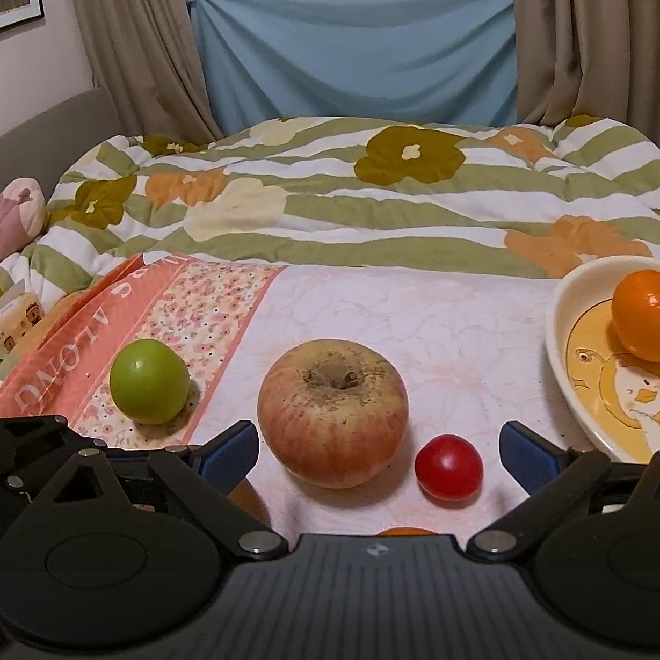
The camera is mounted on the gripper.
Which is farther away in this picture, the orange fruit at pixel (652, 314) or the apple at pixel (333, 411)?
the orange fruit

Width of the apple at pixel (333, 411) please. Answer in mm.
68 mm

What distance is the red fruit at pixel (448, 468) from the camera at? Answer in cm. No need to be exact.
18 cm

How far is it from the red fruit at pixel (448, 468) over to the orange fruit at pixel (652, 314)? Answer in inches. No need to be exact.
6 in

